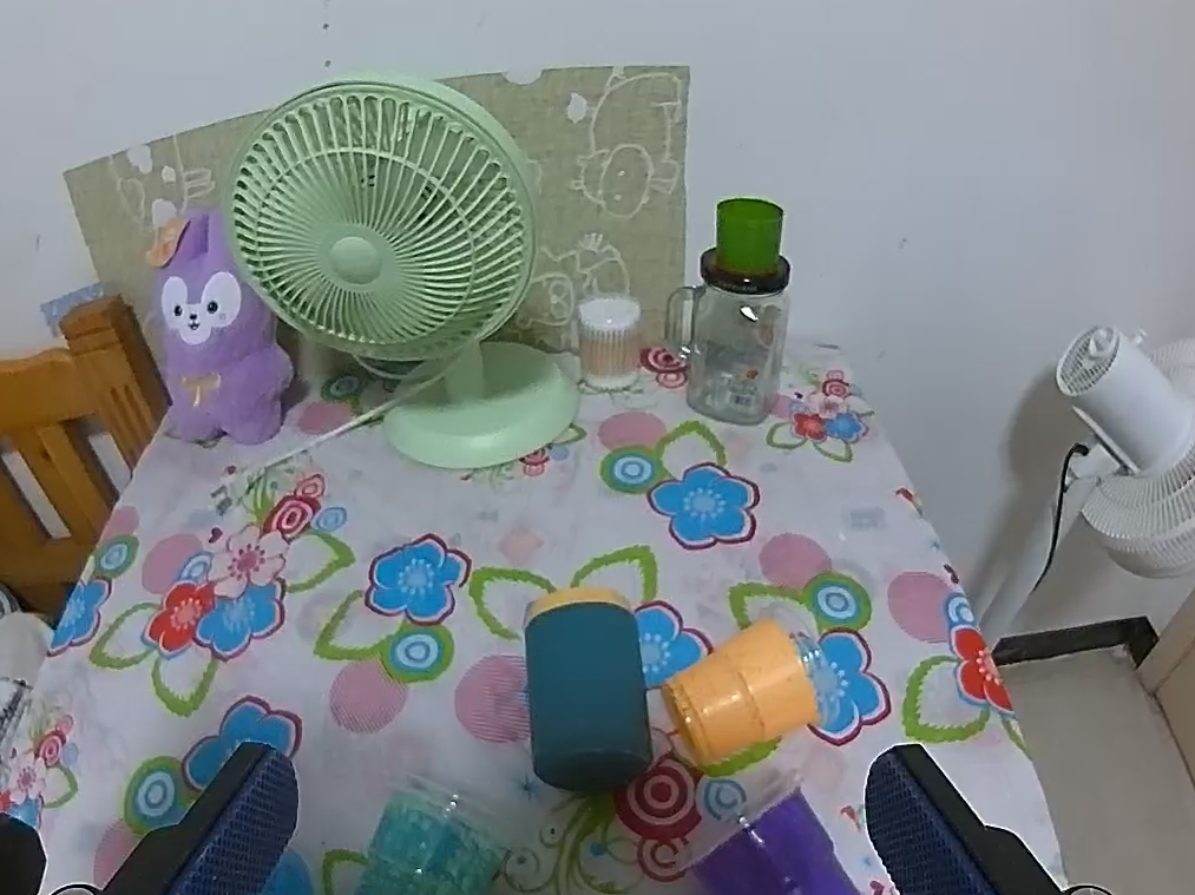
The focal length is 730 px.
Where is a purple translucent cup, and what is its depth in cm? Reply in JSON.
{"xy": [777, 877], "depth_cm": 29.7}
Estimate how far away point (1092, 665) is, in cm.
123.4
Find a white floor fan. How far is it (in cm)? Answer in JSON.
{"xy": [1184, 462], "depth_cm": 55.7}
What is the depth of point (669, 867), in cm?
36.1
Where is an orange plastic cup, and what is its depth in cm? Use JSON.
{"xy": [752, 691], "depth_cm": 36.9}
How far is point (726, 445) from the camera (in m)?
0.596
